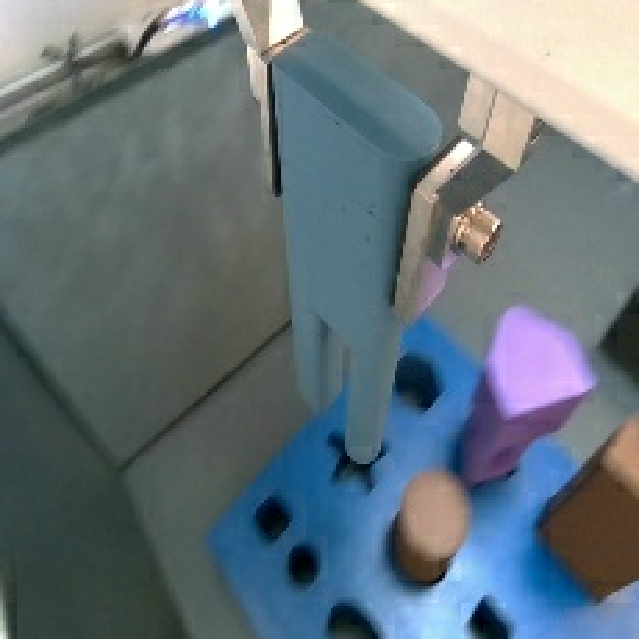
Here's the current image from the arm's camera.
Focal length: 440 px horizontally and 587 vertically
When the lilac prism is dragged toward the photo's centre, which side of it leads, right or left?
left
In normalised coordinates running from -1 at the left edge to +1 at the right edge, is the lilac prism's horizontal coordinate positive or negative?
positive
